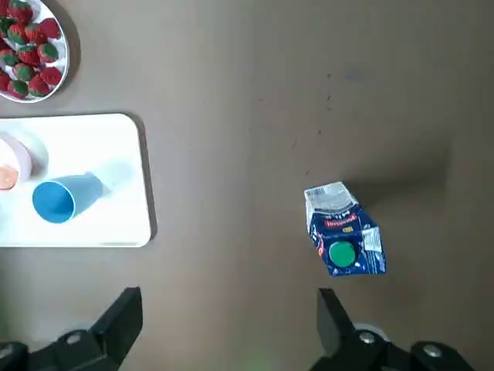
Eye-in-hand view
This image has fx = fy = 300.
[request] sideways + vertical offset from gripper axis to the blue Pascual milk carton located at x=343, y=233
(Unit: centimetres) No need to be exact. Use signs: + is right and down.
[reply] 13, 3
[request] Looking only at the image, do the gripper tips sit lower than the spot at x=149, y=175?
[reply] yes
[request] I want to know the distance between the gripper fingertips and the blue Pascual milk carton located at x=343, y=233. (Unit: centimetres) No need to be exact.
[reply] 26
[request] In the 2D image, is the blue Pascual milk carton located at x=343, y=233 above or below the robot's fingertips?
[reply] above
